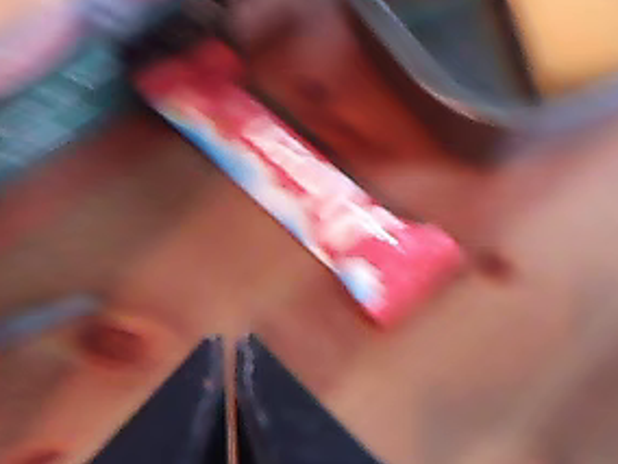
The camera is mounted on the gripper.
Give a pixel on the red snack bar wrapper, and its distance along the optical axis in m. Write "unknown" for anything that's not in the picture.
(x=301, y=186), 0.39 meters
